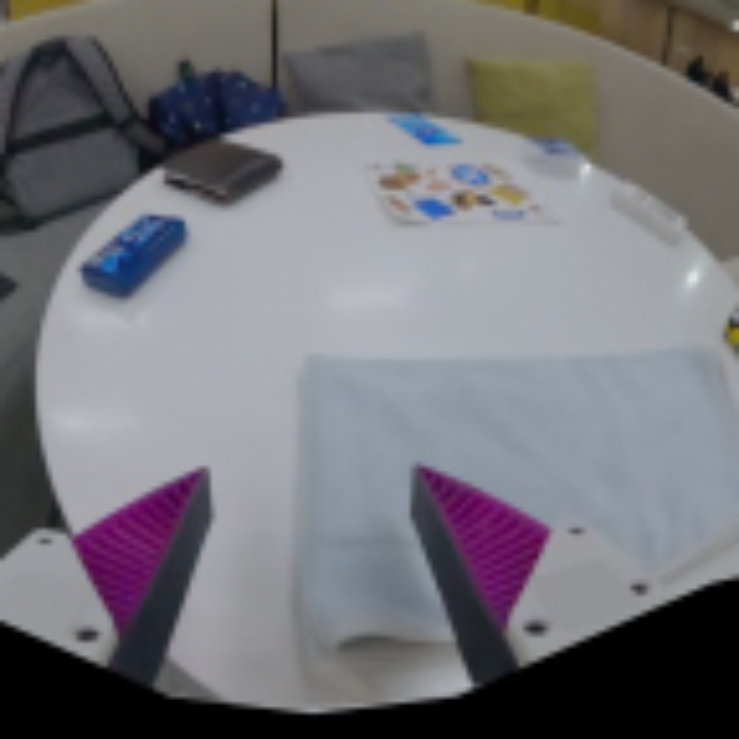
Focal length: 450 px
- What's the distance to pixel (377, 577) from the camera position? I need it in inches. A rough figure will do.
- About 8 inches.
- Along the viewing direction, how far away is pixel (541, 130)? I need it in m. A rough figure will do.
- Looks like 1.09 meters.
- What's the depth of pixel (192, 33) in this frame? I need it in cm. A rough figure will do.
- Its depth is about 88 centimeters.
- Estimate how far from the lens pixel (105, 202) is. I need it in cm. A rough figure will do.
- 83 centimeters from the camera.
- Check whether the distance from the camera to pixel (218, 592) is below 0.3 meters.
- yes
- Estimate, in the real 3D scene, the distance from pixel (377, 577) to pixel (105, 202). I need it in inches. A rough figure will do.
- Around 38 inches.
